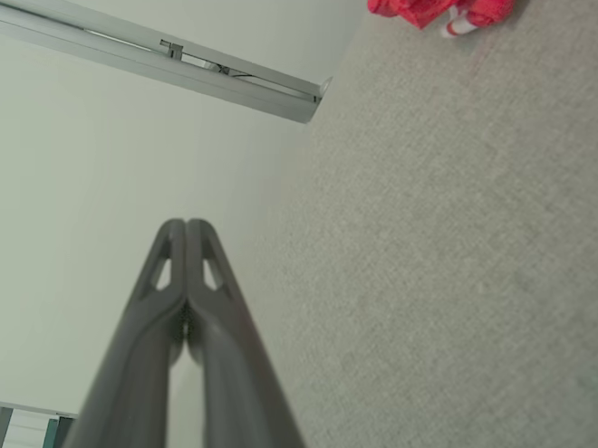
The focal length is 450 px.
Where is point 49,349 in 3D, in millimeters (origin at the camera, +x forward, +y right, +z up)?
(949, -576, -299)

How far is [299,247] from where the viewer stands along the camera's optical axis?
355 mm

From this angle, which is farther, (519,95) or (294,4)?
(294,4)

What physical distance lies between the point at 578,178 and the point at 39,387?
120.6cm

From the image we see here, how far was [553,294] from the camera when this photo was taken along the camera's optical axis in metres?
0.175

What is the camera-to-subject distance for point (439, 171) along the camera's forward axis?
0.774 ft

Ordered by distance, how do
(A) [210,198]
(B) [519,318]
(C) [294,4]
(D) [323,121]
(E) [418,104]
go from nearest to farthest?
1. (B) [519,318]
2. (E) [418,104]
3. (D) [323,121]
4. (C) [294,4]
5. (A) [210,198]

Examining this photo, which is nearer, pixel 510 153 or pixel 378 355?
pixel 510 153

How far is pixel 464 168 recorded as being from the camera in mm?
223

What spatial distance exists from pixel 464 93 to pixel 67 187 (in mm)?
678

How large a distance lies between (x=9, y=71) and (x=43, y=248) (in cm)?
34.8

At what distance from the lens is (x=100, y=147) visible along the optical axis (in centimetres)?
68.5

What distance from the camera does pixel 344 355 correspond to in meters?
0.266

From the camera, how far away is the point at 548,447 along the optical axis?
165mm

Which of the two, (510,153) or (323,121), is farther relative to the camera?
(323,121)

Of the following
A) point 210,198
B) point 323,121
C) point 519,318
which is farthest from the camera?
point 210,198

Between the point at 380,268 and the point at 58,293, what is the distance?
2.669 feet

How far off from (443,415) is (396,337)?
0.139ft

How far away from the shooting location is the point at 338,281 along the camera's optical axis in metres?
0.290

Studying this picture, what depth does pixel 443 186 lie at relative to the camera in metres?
0.231

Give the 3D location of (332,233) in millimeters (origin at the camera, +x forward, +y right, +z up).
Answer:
(314, 21, -6)

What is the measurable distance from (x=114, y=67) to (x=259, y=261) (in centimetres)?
40.4

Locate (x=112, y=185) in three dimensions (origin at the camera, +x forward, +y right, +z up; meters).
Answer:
(0.731, -0.323, 0.067)
